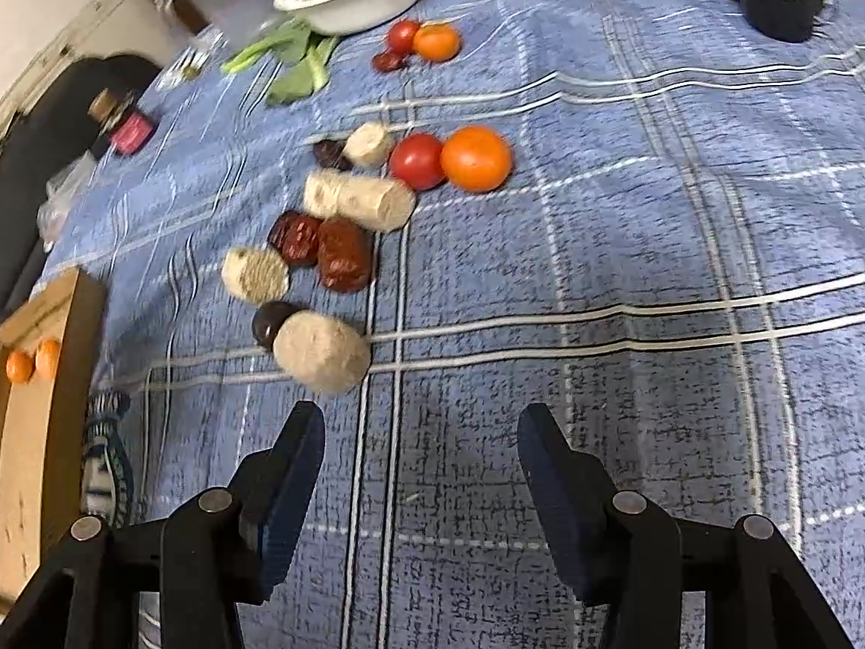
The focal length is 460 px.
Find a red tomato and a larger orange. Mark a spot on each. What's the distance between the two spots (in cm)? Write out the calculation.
Red tomato: at (414, 162), depth: about 22.4 cm
Larger orange: at (476, 160), depth: about 20.8 cm
Offset in the image plane: about 2.9 cm
Depth offset = 22.4 - 20.8 = 1.6 cm
Distance = sqrt(offset in the image plane^2 + depth offset^2) = sqrt(2.9^2 + 1.6^2) = 3.3 cm
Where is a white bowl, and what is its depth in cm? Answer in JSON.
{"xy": [369, 4], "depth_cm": 32.8}
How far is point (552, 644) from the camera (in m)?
0.116
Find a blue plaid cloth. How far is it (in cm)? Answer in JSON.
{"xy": [746, 257], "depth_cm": 15.0}
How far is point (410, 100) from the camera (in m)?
0.275
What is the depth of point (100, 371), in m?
0.288
